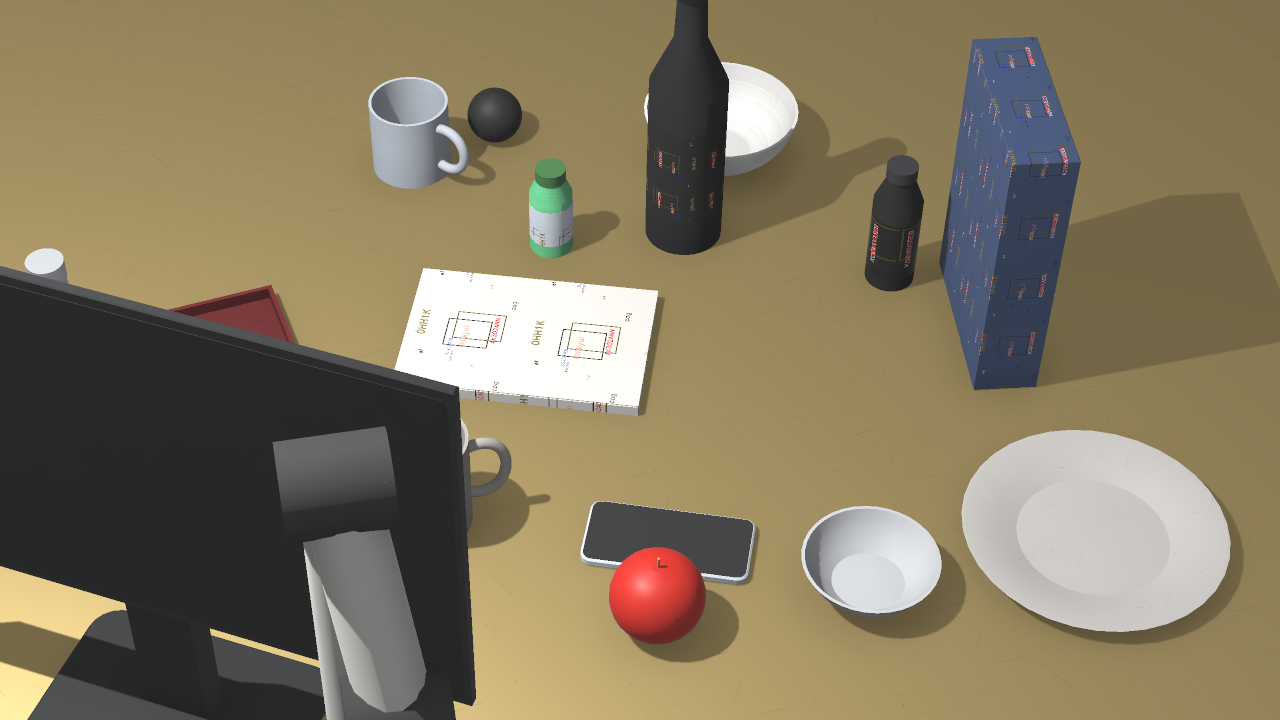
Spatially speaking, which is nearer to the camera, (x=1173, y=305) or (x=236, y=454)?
(x=236, y=454)

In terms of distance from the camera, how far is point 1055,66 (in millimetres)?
2463

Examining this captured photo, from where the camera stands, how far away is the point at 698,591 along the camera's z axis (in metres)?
1.86

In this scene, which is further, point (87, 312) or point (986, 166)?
point (986, 166)

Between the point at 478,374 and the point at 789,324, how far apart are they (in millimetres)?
306

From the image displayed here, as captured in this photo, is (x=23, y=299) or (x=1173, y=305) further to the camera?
(x=1173, y=305)

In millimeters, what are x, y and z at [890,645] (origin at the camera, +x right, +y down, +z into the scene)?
(210, 240, 1891)

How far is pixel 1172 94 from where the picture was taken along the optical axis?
2.43m

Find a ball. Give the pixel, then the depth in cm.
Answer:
[494, 114], 231.3 cm

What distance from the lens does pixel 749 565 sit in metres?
1.94

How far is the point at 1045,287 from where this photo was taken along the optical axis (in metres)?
2.02

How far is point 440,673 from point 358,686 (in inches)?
2.07

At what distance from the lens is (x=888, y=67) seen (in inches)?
96.73

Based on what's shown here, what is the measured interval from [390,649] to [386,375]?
178 mm

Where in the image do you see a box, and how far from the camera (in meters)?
[1007, 211], 1.952 meters

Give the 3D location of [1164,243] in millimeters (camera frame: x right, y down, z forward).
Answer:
(526, -117, 2259)

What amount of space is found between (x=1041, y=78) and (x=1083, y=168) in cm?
36.0

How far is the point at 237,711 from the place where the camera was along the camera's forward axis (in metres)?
1.82

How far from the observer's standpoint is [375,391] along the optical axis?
145.0 centimetres
